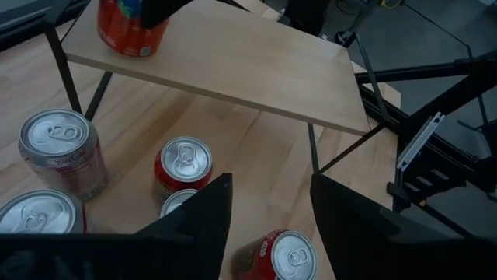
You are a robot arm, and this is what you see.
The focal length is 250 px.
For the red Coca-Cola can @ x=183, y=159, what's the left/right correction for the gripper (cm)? Left: 8.2 centimetres
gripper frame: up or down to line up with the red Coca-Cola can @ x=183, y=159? Down
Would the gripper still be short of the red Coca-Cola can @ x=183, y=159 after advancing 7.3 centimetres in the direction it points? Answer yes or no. Yes
